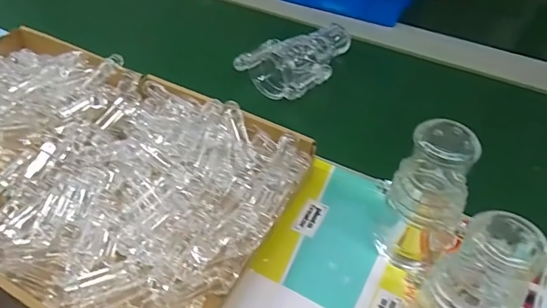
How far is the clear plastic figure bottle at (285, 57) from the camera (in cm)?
71.1
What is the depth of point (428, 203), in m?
0.41
